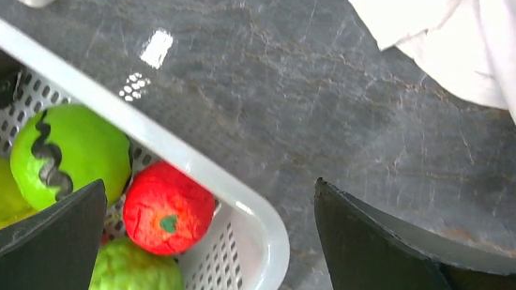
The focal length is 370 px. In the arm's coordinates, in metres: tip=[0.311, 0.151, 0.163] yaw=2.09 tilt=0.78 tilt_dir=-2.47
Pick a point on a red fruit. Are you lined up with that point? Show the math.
Red fruit: at (169, 209)
Going straight down, the gripper lands at: (223, 171)
Error right in the image ≈ -0.040 m
Error up in the image ≈ -0.031 m
Image right, in the arm's axes = (cos(yaw), sin(yaw)) = (cos(2.09), sin(2.09)) = (-0.496, 0.868)
Image up, in the arm's axes = (-sin(yaw), cos(yaw)) = (-0.868, -0.496)
Move = error right * image right + error up * image up = -0.040 * (-0.496, 0.868) + (-0.031) * (-0.868, -0.496) = (0.047, -0.019) m
Target = tip + move = (0.311, 0.151) + (0.047, -0.019) = (0.358, 0.132) m
Length of the move = sqrt(0.047^2 + (-0.019)^2) = 0.051 m
Lined up (within 0.02 m)? 0.051 >= 0.02, so no
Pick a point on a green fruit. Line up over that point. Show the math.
Green fruit: at (67, 148)
Going straight down, the gripper lands at: (223, 171)
Error right in the image ≈ -0.101 m
Error up in the image ≈ 0.009 m
Image right, in the arm's axes = (cos(yaw), sin(yaw)) = (cos(2.09), sin(2.09)) = (-0.496, 0.868)
Image up, in the arm's axes = (-sin(yaw), cos(yaw)) = (-0.868, -0.496)
Move = error right * image right + error up * image up = -0.101 * (-0.496, 0.868) + 0.009 * (-0.868, -0.496) = (0.042, -0.092) m
Target = tip + move = (0.311, 0.151) + (0.042, -0.092) = (0.353, 0.059) m
Length of the move = sqrt(0.042^2 + (-0.092)^2) = 0.101 m
Already lined up (within 0.02 m)? 0.101 >= 0.02, so no
